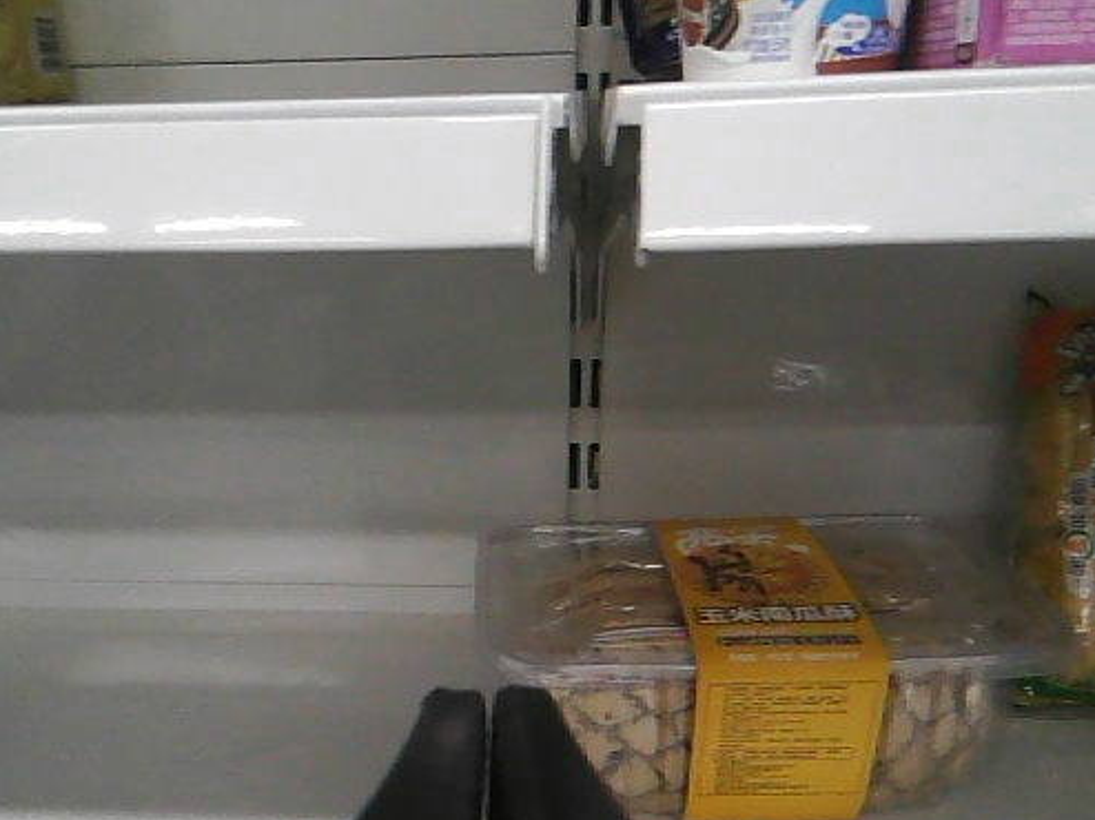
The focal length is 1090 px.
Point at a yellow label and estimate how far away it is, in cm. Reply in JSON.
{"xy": [761, 663], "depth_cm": 42.2}
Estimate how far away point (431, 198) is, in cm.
23.7
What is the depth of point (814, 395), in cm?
59.9
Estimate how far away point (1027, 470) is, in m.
0.56
